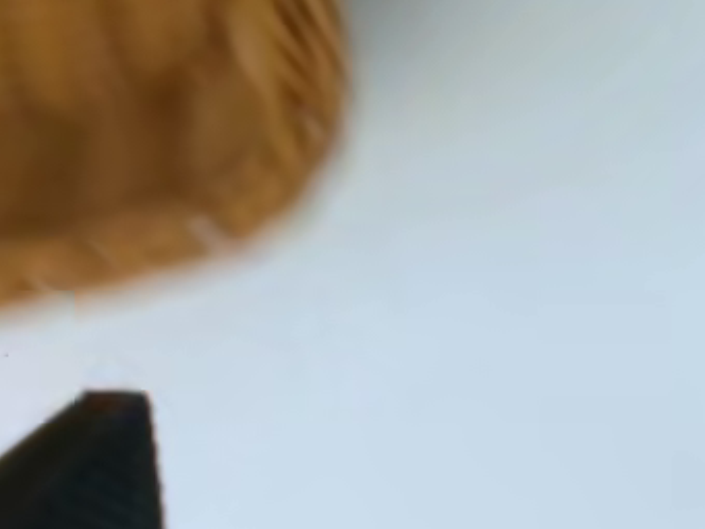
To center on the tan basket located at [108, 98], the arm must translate left.
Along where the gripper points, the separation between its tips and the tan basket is 16.4cm.
